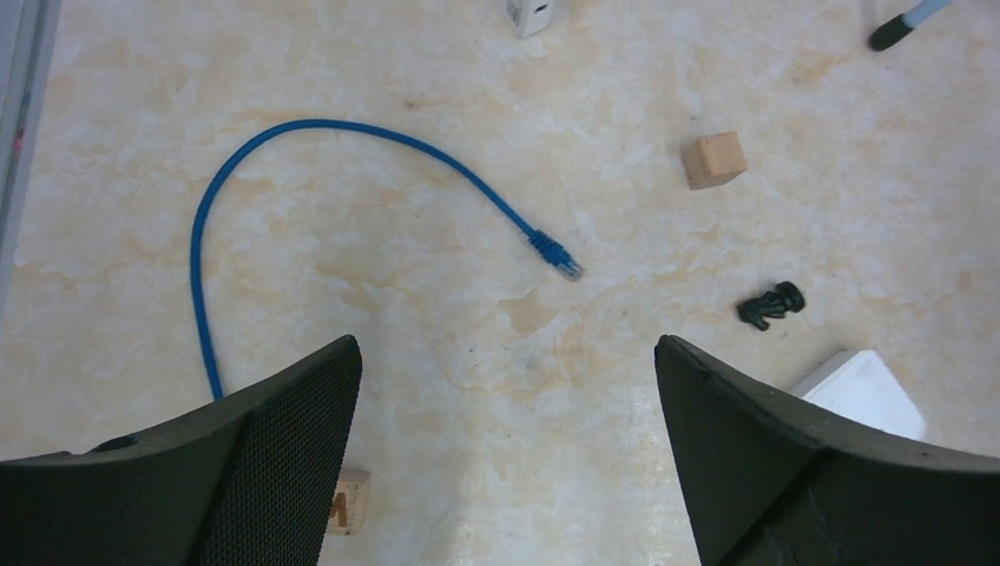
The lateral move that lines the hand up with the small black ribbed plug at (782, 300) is 19.3 cm right.
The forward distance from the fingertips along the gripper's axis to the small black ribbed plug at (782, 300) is 14.1 cm.
